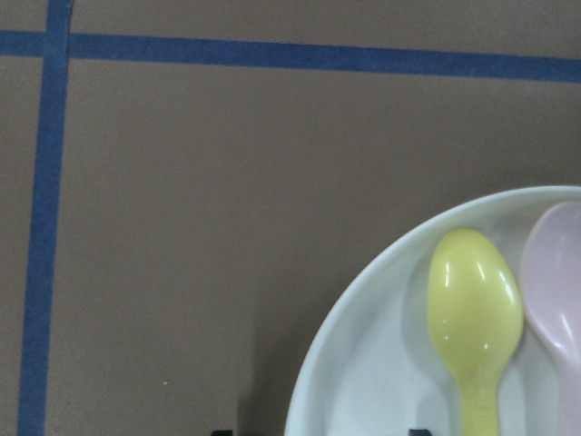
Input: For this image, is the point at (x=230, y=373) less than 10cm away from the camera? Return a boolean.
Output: false
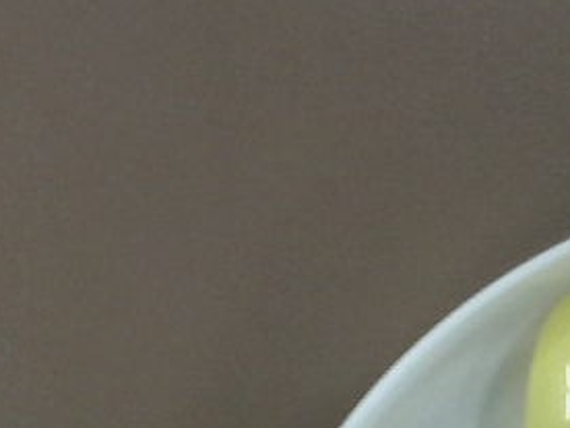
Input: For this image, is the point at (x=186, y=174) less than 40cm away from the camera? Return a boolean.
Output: true
